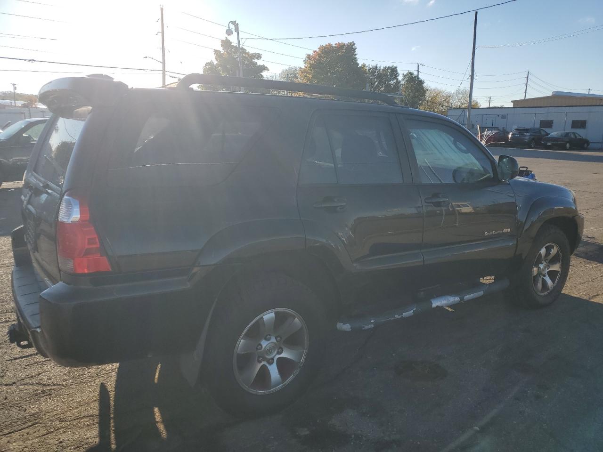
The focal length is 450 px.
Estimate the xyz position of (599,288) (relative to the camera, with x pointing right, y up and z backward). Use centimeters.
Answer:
(329, -70, -496)

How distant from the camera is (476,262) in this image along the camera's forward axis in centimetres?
377

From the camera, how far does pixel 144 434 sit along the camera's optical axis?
2574mm

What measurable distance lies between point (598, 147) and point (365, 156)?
44.3 meters

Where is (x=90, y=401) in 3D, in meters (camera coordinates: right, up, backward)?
(-1.35, -1.13, -2.88)

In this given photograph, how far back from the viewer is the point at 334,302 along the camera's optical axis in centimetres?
304

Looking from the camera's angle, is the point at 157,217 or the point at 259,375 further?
the point at 259,375

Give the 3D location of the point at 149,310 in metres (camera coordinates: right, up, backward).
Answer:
(-0.77, -0.43, -2.27)

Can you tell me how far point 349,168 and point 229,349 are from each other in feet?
4.71

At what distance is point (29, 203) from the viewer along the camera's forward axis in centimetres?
286

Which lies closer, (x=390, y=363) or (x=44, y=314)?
(x=44, y=314)

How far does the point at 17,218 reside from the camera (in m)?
8.30

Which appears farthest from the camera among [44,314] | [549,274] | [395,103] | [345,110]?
[549,274]

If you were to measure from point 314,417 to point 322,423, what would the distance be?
0.26 feet

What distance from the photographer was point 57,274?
7.48ft

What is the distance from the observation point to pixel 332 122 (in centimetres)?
308

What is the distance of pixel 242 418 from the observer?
8.86 ft

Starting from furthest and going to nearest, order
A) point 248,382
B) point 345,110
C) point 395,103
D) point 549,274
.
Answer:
point 549,274
point 395,103
point 345,110
point 248,382

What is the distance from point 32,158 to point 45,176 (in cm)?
71

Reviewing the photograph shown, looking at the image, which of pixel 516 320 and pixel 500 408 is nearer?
pixel 500 408

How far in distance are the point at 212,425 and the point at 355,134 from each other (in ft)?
6.99

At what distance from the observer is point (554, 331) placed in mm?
3945

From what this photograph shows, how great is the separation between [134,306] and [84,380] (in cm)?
133
